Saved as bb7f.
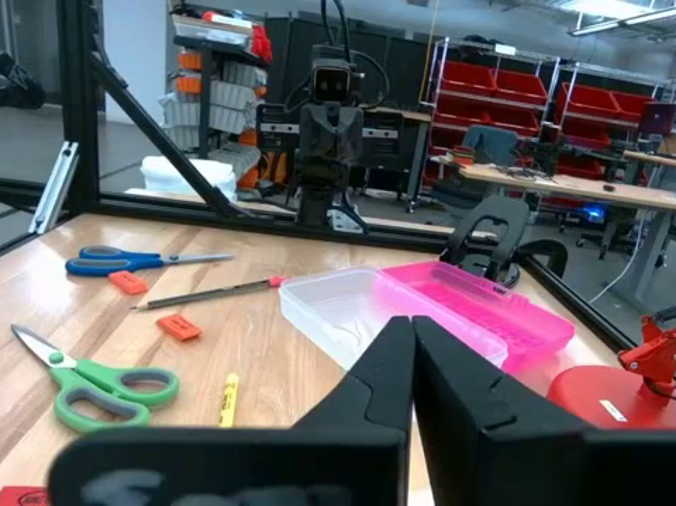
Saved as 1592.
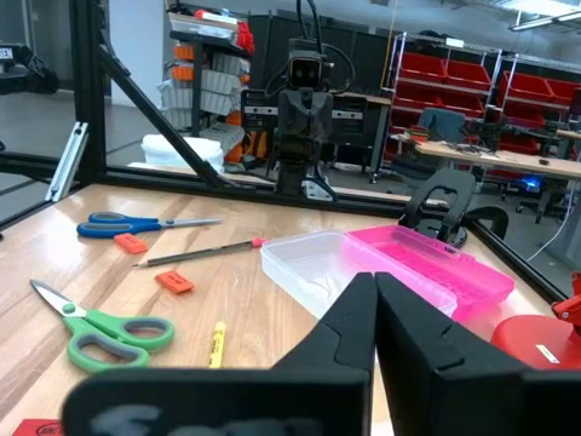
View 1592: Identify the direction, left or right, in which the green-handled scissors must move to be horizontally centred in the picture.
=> right
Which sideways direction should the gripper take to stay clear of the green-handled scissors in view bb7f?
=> right
